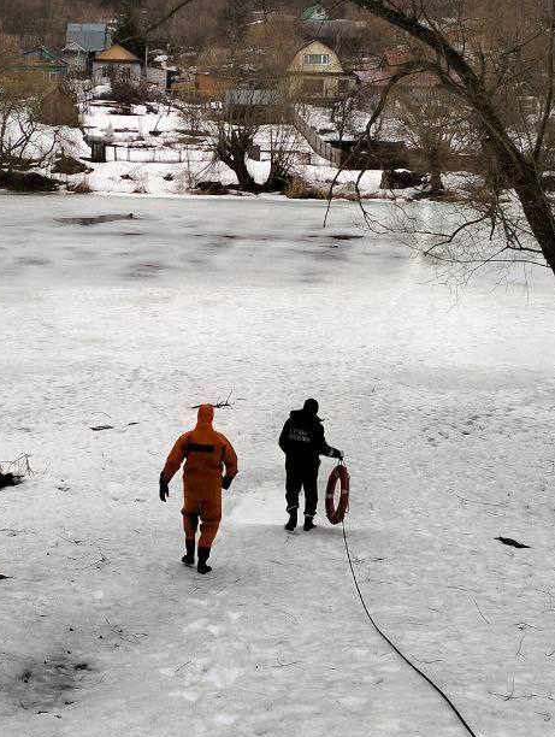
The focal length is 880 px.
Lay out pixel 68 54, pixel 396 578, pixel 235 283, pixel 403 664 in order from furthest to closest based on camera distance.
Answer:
pixel 68 54
pixel 235 283
pixel 396 578
pixel 403 664

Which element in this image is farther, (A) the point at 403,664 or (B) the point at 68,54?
(B) the point at 68,54

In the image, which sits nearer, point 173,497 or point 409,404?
point 173,497

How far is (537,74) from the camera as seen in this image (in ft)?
35.7

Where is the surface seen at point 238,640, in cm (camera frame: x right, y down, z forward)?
(-29, 187, 638)

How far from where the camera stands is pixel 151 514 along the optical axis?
9994 millimetres

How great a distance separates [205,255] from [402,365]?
12.2 meters

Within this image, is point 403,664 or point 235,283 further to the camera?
point 235,283

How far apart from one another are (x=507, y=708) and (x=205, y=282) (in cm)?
1975

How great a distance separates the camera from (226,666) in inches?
230

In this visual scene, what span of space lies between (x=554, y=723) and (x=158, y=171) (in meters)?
47.3

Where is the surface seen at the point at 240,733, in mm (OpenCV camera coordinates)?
(-216, 1889, 4849)

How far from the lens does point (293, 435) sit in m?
9.08

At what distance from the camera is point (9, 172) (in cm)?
4364

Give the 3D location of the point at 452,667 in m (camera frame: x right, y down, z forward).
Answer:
(1.09, 1.89, 6.07)

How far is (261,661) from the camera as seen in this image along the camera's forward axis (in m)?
5.95

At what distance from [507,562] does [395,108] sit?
16.0 m

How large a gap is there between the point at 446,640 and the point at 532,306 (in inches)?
714

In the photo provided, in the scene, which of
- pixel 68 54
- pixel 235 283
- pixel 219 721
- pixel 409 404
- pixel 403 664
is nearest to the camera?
pixel 219 721

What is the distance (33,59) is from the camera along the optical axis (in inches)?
2245

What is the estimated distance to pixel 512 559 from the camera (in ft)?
30.3

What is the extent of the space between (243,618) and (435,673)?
1579mm

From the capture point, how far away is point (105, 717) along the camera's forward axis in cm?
497
